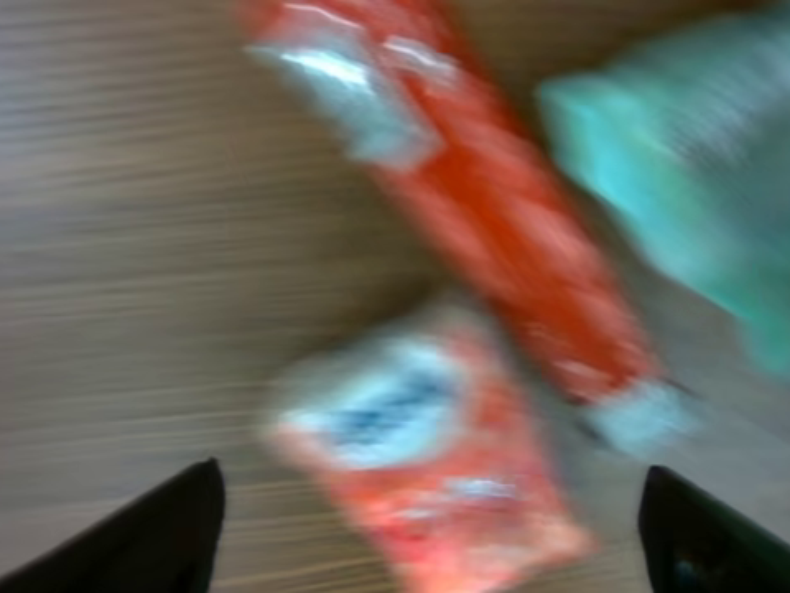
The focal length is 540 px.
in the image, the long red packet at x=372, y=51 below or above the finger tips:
above
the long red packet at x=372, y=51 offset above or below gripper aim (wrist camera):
up: 7 cm
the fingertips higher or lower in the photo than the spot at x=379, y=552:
higher
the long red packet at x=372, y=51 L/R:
left
